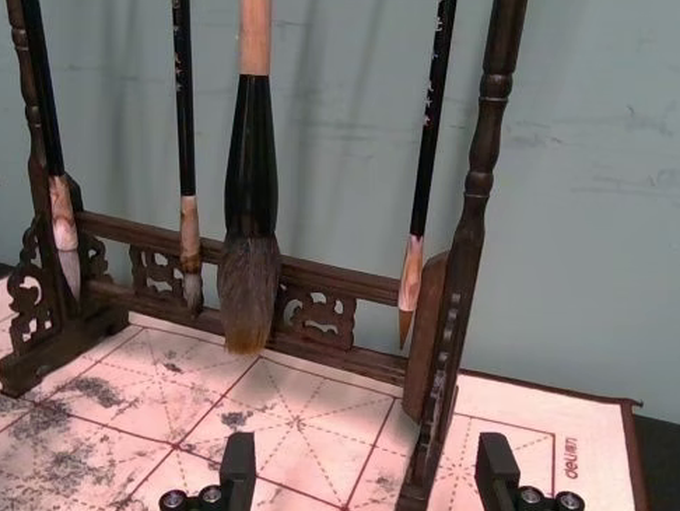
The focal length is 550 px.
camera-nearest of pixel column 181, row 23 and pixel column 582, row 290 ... pixel column 181, row 23
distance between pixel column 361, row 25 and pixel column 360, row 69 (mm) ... 25
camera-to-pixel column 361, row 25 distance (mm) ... 342
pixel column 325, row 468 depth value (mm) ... 297
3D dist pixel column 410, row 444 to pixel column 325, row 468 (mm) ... 54
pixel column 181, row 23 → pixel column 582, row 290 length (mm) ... 283
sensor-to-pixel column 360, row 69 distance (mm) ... 351
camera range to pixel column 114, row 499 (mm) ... 269
